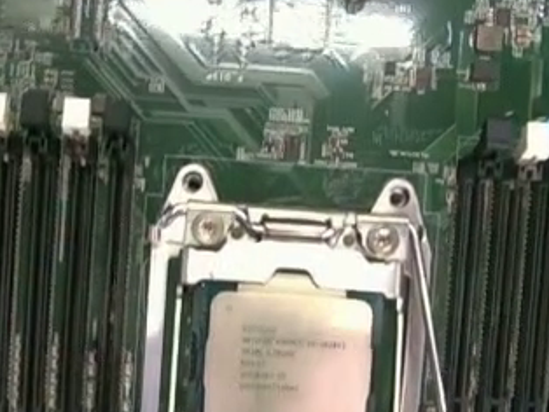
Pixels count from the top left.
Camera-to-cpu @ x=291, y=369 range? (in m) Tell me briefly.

0.182 metres or so.

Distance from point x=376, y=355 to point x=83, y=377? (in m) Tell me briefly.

I'd say 0.080 metres.

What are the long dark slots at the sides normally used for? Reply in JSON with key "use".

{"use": "holding computer memory (RAM) modules"}

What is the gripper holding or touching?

No gripper is visible in the photo, so nothing can be seen being held or touched.

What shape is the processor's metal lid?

The visible part looks rectangular with slightly rounded corners.

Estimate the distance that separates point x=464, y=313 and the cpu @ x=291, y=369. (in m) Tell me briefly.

approx 0.051 metres

